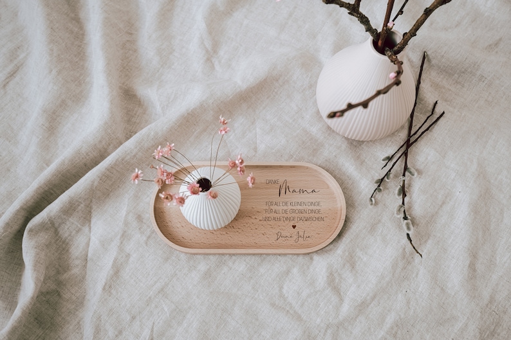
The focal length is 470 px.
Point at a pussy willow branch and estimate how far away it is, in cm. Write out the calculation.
Location: (407, 152)
Edges: (416, 252), (424, 53)
Apparent size = sqrt((424 - 416)^2 + (252 - 53)^2) = 199 px
Real size ≈ 28.4 cm
Distance from the camera = focal length * real size / apparent size = 470 * 28.4 / 199 = 67.1 cm
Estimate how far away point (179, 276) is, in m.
0.656
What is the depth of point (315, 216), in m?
0.670
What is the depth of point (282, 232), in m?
0.663
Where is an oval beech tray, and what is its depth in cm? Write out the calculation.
Location: (262, 214)
Edges: (156, 231), (343, 200)
Apparent size = sqrt((343 - 156)^2 + (231 - 200)^2) = 190 px
Real size ≈ 26.8 cm
Distance from the camera = focal length * real size / apparent size = 470 * 26.8 / 190 = 66.3 cm
